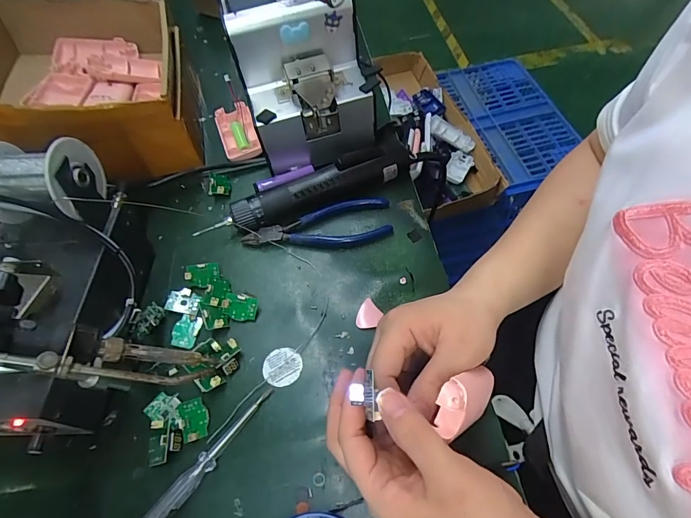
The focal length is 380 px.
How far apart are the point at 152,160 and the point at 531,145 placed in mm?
823

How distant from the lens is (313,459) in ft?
0.965

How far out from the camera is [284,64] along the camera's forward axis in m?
0.377

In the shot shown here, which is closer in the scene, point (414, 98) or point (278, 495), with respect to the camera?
point (278, 495)

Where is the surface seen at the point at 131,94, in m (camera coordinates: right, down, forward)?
(-0.253, -0.194, 0.454)

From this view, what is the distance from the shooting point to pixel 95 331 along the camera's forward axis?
0.203 meters

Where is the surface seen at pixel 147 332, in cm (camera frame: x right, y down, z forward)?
(-18.1, 6.7, 35.1)

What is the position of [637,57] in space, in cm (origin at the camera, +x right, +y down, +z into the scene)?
(121.8, -84.0, 160.7)

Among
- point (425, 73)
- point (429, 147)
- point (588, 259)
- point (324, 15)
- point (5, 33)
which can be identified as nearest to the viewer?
point (588, 259)

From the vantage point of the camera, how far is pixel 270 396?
0.316 metres

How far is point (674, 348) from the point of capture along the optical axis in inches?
7.50

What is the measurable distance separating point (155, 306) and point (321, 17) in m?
0.314

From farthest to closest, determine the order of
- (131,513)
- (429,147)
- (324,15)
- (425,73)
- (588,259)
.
(425,73)
(429,147)
(324,15)
(131,513)
(588,259)

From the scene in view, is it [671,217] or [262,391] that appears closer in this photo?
[671,217]

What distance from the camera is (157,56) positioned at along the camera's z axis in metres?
0.501

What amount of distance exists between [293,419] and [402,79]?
3.269 ft

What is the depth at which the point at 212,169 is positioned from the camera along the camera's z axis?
441 mm

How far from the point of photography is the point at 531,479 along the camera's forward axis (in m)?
0.305

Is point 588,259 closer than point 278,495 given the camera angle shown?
Yes

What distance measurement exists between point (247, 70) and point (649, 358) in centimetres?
39.5

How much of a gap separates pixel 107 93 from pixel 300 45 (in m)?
0.232

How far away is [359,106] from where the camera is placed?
1.286 feet

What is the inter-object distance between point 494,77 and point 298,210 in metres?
0.892
